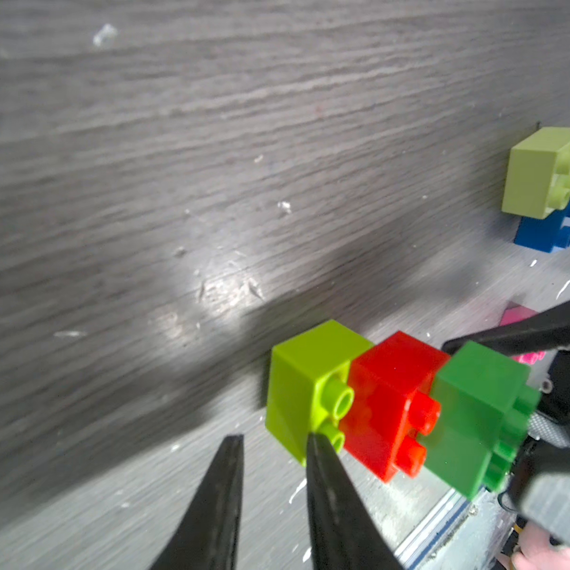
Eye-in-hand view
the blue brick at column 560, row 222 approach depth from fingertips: 0.100 meters
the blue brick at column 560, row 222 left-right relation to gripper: right
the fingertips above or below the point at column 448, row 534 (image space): above
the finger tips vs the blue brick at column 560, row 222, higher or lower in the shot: lower
